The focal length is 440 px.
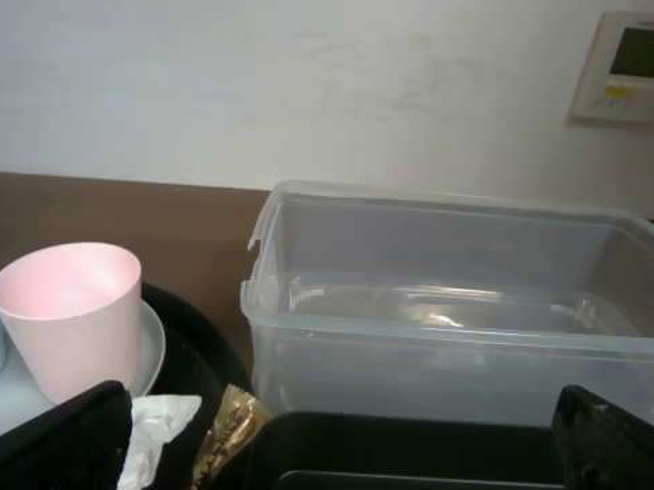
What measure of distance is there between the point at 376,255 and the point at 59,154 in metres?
0.467

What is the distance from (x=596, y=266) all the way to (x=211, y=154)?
475 mm

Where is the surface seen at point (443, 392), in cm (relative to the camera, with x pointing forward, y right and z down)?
(25.5, 6.8, 8.6)

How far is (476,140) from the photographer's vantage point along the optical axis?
591mm

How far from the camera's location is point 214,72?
54.8cm

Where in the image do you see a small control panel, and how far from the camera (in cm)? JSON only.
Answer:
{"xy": [650, 61], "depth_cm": 53.7}

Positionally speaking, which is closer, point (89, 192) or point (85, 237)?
point (85, 237)

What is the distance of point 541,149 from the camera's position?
0.596 meters

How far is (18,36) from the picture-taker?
0.528m

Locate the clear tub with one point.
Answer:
(493,300)

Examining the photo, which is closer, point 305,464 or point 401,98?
point 305,464

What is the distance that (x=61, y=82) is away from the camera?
553 millimetres

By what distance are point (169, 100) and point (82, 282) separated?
13.22 inches

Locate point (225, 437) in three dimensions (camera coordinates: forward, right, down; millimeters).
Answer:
(264, -60, 115)

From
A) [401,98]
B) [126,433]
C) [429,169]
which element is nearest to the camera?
[126,433]

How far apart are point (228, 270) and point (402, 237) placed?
173 millimetres

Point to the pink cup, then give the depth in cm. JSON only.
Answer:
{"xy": [70, 327], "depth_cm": 25.1}

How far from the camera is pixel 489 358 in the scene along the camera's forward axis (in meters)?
0.238

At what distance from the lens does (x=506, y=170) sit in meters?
0.612

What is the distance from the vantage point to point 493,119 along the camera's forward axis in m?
0.576
